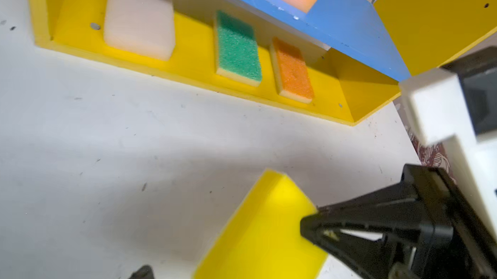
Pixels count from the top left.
To get the yellow sponge located at (254, 277) sliding toward the white sponge located at (139, 30), which side of it do I hit, left or right, camera view? Answer in JSON. Answer: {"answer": "right"}
Reading the camera's view from left to right, is the gripper reached after the green sponge located at (238, 63)? Answer in JSON. Answer: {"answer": "yes"}
If the image were mistakenly rotated a full 360 degrees, which side of centre would the white sponge located at (139, 30) land on, right or left? Answer in JSON. Answer: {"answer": "left"}
If you crop this photo from the bottom edge upward, is the green sponge located at (238, 63) the last of the two to be cut away, compared with the yellow sponge located at (254, 277)? Answer in JSON. Answer: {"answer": "yes"}
Treated as a south-up map, would the white sponge located at (139, 30) lie to the north of the yellow sponge located at (254, 277)? Answer in JSON. Answer: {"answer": "no"}
